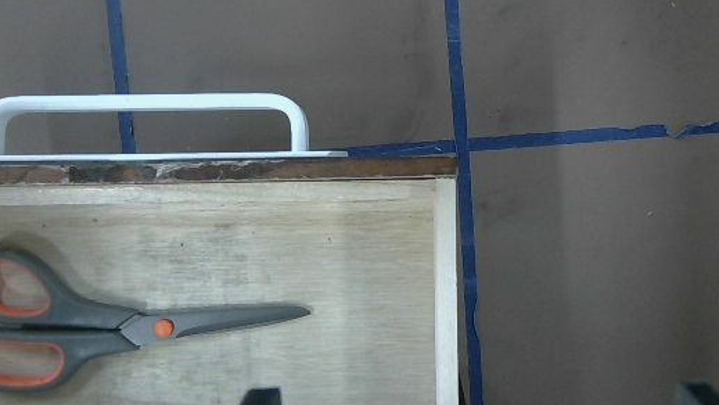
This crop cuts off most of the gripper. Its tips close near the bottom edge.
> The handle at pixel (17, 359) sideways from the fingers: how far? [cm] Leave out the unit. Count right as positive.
-23.9
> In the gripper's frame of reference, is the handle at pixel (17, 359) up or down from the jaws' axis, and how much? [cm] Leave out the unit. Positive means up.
-6.9
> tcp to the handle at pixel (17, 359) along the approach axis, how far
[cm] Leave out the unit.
18.9
